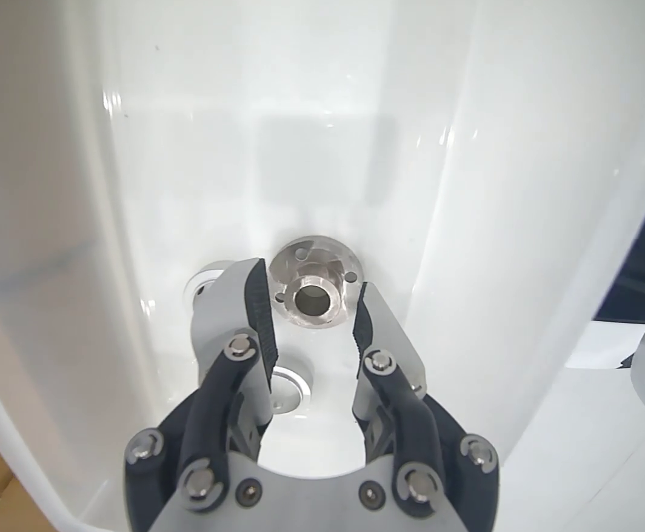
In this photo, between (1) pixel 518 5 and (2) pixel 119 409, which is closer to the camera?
(1) pixel 518 5

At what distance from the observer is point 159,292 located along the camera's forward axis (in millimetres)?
178

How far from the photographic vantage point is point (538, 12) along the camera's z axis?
122mm

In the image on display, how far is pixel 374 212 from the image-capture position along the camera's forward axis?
157 millimetres

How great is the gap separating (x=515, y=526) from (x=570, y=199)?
1906mm

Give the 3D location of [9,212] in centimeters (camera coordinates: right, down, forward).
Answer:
(-12.2, -2.2, 10.2)

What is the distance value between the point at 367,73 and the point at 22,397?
20.8 centimetres

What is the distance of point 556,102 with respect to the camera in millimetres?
134

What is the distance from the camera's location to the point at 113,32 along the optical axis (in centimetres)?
13.0

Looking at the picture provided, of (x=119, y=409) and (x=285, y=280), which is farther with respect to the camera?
(x=119, y=409)

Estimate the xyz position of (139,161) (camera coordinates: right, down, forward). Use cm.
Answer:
(-9.7, -5.5, 15.0)

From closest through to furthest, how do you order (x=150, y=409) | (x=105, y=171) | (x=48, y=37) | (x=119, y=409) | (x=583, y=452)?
(x=48, y=37), (x=105, y=171), (x=119, y=409), (x=150, y=409), (x=583, y=452)

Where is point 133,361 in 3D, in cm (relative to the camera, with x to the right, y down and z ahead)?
(-12.6, 6.3, 18.0)

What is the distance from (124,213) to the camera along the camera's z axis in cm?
15.9

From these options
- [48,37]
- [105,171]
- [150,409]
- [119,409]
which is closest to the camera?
[48,37]

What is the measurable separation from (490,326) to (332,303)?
4.19 inches

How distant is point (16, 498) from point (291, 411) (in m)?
0.373

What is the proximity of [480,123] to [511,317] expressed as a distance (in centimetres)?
11.0

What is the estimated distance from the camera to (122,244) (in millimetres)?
162

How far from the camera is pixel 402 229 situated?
0.524 ft

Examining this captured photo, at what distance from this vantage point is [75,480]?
0.134 meters

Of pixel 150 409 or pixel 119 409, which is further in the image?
pixel 150 409

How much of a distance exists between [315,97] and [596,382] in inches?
50.69
